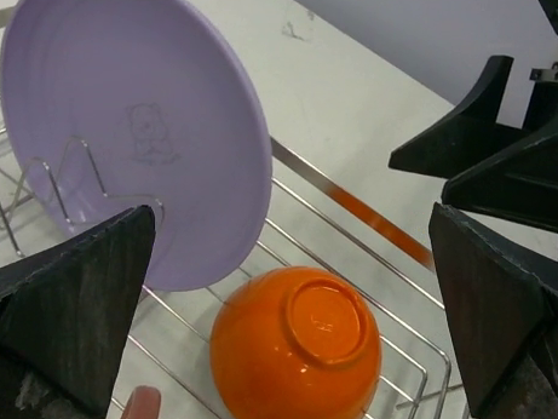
> If a crop mistakenly cut the purple plate located at (110, 62) out of the photo, which half was removed, left or right?
left
> Which way, left or right, should the robot turn its wrist to bring the purple plate located at (110, 62) to the middle of the picture?
left
